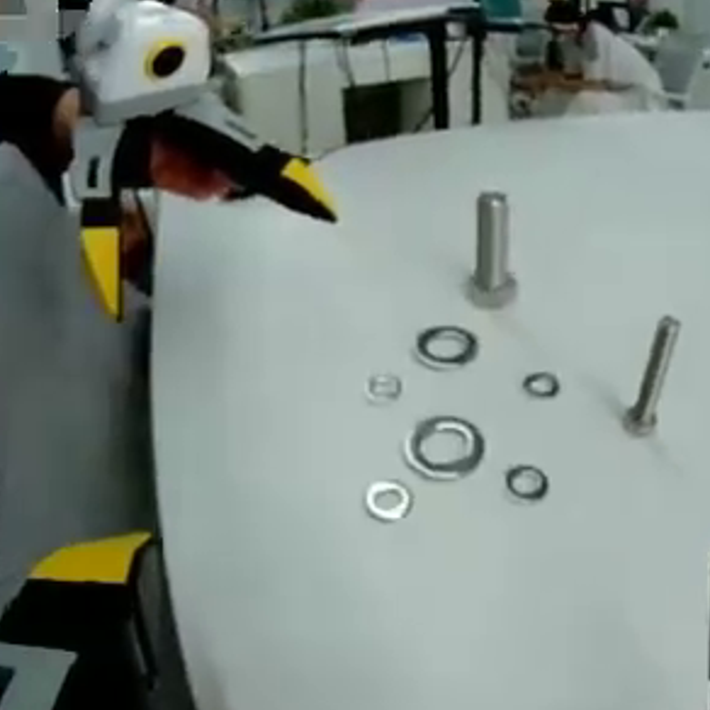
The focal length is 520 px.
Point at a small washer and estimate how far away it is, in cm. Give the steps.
Position in the image: (448, 348)
Edges: (417, 347), (477, 347)
Size in pixels = 477 - 417 = 60 px
Physical size ~ 3.3 cm
Depth = focal length * physical size / size in pixels = 520 * 3.3 / 60 = 28.6 cm
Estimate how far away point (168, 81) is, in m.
0.221
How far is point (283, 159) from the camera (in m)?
0.308
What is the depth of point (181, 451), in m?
0.228
